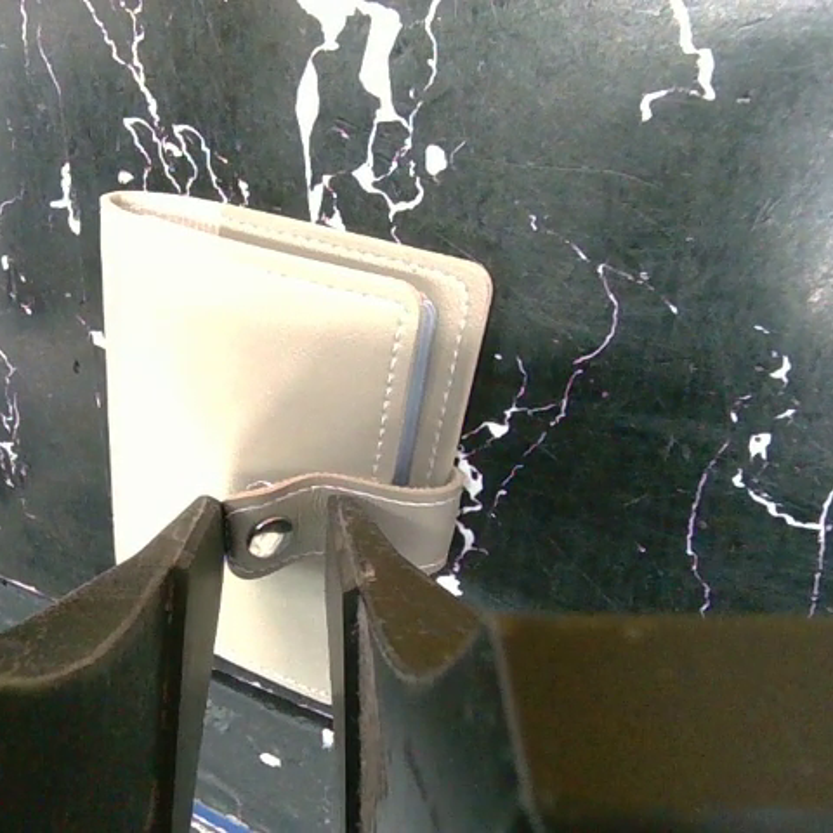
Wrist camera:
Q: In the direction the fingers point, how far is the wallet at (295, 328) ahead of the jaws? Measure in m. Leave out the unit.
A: 0.020
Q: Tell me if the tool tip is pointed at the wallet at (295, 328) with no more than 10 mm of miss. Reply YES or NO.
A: NO.
